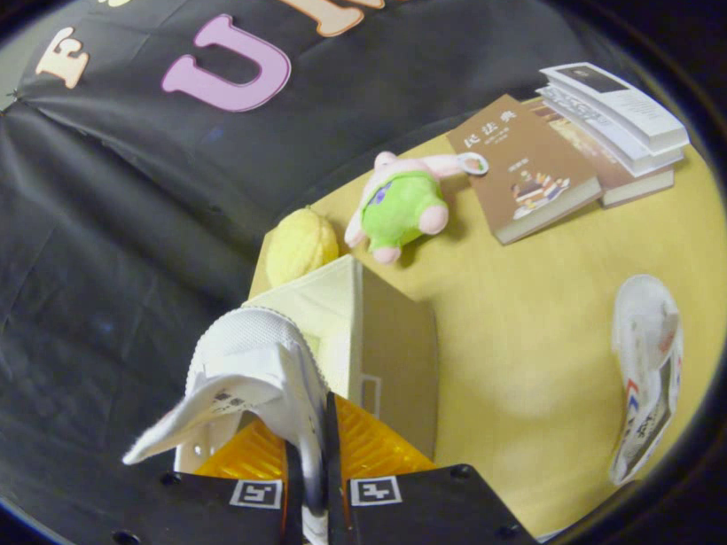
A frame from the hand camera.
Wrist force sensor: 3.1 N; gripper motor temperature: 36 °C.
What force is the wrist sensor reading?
The wrist force sensor reads 3.1 N.
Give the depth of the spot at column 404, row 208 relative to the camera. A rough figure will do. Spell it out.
three hundred seventy-eight millimetres
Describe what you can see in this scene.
A gripper with orange fingers holds a white shoe over a pale fabric box on a yellowish table. Around it are a yellow round object, a pink and green stuffed toy, some books and another white shoe. Behind the table is dark cloth with colorful letters on it.
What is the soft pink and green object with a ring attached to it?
A stuffed toy.
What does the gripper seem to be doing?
Putting a shoe into a box.
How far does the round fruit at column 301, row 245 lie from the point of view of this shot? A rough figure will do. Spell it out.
four hundred ninety-three millimetres
